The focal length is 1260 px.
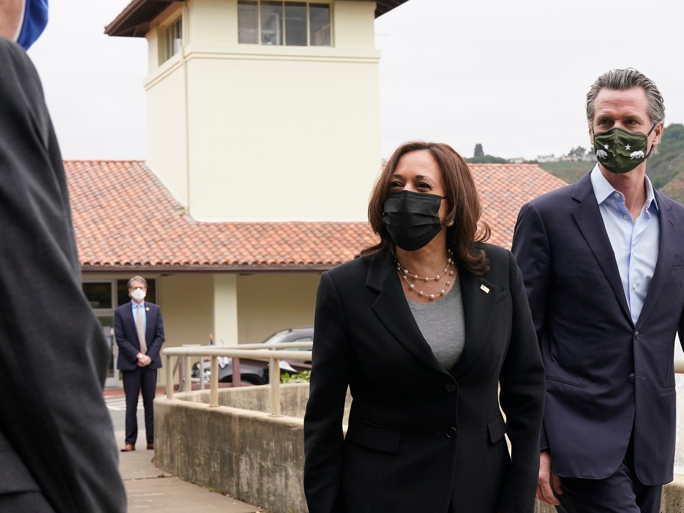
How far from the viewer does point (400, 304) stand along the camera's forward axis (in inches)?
155

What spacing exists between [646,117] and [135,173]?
3742 cm

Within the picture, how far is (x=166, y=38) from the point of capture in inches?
1541

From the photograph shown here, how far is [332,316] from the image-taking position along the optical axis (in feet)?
13.0

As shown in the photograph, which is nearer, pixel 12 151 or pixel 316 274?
pixel 12 151

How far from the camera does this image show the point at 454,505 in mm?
3830

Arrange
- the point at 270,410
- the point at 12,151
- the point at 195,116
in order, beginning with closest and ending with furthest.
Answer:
the point at 12,151
the point at 270,410
the point at 195,116

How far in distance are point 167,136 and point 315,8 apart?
6.27 metres

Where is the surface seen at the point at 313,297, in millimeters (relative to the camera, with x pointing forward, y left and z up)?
(36827, 845, -1202)

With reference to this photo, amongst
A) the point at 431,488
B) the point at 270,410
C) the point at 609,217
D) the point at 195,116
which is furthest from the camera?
the point at 195,116

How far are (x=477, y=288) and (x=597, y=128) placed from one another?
3.21ft

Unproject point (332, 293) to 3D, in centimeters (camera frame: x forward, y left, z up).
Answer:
(399, 3, -12)

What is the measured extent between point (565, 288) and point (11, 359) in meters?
2.96

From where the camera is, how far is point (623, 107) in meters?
4.62

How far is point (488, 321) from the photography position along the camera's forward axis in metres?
3.99

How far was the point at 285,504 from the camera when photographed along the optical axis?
10049 mm

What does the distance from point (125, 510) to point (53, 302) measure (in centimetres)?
38

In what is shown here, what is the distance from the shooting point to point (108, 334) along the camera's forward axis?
120 feet

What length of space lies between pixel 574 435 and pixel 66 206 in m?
2.71

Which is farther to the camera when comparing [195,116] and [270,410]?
[195,116]

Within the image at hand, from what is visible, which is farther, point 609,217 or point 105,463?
point 609,217

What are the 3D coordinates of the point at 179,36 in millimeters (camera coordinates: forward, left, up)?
(37685, 4869, 6601)

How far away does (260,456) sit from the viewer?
1067 cm
